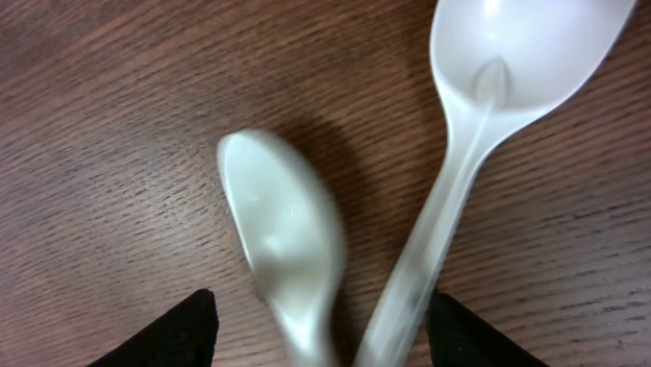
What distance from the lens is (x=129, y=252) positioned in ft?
0.38

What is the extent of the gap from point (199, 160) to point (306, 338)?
0.07 m

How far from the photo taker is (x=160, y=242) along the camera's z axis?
0.11 m

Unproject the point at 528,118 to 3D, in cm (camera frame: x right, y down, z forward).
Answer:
(5.1, -1.6, 8.5)

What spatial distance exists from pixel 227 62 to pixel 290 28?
0.83 inches

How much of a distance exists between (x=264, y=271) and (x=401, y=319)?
0.143ft

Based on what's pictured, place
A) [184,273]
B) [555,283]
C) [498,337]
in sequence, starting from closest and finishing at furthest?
1. [498,337]
2. [555,283]
3. [184,273]

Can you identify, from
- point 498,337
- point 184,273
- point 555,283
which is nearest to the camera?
point 498,337

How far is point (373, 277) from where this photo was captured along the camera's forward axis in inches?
3.95

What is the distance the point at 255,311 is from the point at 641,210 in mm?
110

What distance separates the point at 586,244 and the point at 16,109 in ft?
0.60

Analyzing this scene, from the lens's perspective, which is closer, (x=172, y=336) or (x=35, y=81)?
(x=172, y=336)

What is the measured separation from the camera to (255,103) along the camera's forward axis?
0.326 ft

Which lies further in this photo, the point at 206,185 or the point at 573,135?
the point at 206,185

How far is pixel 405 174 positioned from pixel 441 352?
47mm

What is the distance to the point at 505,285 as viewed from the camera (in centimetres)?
9.3

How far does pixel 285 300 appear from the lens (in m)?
0.10

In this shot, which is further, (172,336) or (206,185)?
(206,185)

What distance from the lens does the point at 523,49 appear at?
3.23 inches

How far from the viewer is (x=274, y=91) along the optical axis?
9.8 cm

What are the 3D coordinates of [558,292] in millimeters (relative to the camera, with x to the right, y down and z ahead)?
(63, 29, 91)

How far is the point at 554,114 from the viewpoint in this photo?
8.5 centimetres

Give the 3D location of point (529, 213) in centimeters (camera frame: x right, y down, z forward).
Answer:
(5.4, 0.8, 9.0)
